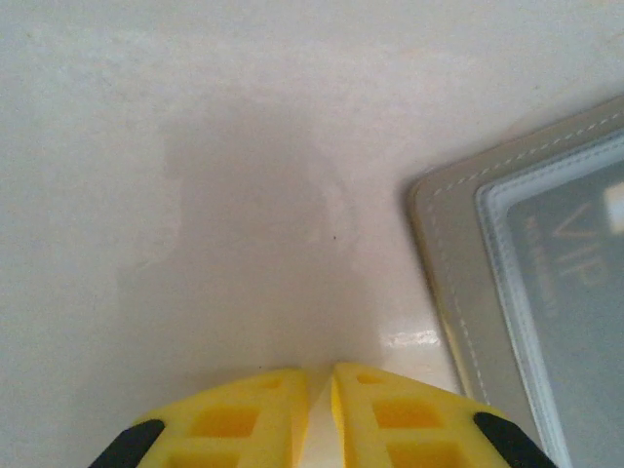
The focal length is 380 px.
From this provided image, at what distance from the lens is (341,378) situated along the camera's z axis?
78 mm

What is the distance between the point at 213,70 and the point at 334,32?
23 millimetres

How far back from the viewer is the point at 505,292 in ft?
0.289

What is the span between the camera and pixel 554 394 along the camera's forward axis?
9.6 cm

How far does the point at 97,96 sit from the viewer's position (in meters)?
0.066

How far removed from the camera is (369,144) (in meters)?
0.076

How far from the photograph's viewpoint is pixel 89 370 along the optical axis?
0.247ft

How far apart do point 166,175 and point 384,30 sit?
49 millimetres

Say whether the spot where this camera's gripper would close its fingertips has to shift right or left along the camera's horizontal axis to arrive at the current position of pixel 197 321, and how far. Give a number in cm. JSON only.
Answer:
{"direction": "left", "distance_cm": 2.5}

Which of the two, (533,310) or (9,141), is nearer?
(9,141)

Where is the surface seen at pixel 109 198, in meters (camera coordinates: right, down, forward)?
(-0.037, -0.006, 0.069)

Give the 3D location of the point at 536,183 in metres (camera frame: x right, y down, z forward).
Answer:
(0.049, -0.011, 0.084)

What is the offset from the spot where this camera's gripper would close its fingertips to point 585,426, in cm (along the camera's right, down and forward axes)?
(7.0, 1.6, 0.6)

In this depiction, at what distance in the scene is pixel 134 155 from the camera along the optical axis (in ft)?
0.225

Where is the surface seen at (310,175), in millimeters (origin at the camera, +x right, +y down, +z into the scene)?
(0, -11, 75)

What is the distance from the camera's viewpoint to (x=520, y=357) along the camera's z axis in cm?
9.2

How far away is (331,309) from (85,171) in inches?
2.13

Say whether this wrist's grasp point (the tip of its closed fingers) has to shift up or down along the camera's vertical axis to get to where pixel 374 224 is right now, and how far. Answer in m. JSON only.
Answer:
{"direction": "up", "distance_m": 0.037}

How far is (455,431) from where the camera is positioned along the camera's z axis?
0.191ft

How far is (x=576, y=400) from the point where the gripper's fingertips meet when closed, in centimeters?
6.7

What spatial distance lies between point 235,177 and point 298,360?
1.61 inches

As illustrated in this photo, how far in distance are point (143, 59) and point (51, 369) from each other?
6.1 cm

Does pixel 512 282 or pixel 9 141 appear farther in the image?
pixel 512 282
